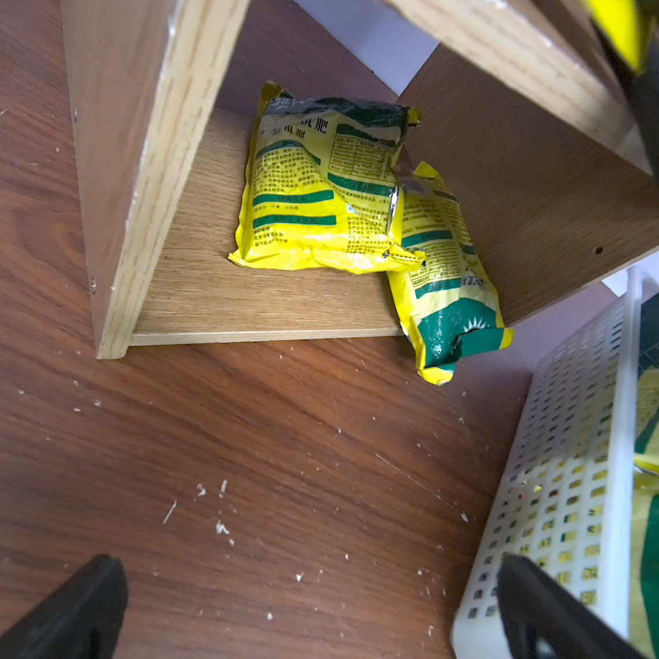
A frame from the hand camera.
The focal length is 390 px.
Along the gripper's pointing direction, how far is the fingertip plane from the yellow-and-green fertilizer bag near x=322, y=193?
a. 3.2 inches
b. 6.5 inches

b.

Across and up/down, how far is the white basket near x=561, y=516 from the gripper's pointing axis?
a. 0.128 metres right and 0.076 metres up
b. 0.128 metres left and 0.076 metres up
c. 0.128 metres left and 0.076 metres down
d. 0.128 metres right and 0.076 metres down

d.

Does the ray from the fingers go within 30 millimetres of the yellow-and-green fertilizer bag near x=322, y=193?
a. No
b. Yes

a.

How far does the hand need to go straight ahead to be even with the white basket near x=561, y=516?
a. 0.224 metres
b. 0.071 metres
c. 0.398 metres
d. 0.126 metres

b.

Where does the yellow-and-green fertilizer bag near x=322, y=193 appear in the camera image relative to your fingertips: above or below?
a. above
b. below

a.

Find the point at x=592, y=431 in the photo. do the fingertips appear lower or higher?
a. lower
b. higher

a.

